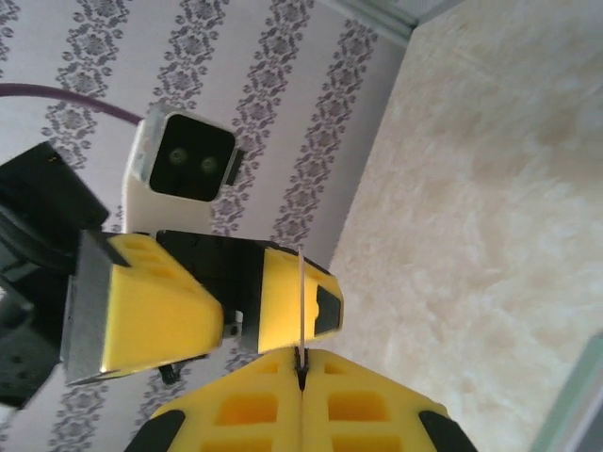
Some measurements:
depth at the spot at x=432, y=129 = 491 mm
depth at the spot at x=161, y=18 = 583 mm
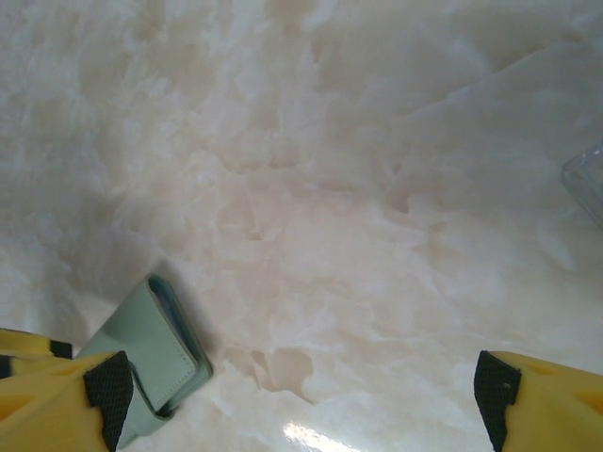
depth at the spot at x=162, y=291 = 243 mm
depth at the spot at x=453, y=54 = 175 mm
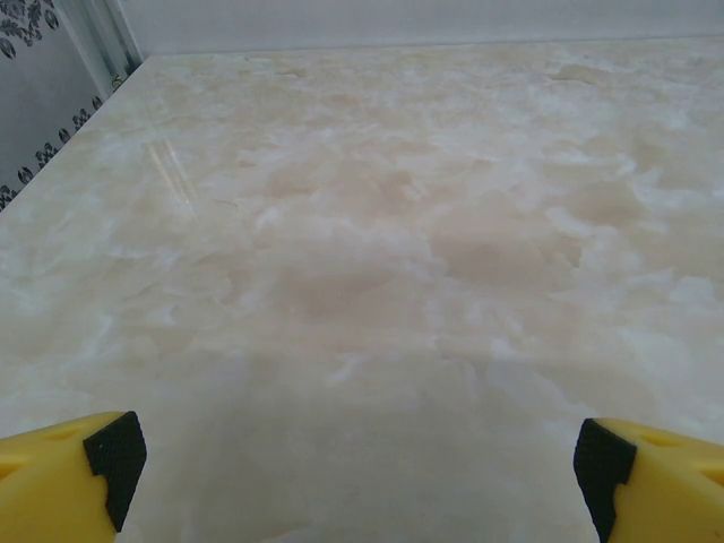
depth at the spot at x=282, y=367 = 184 mm
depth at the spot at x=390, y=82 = 336 mm
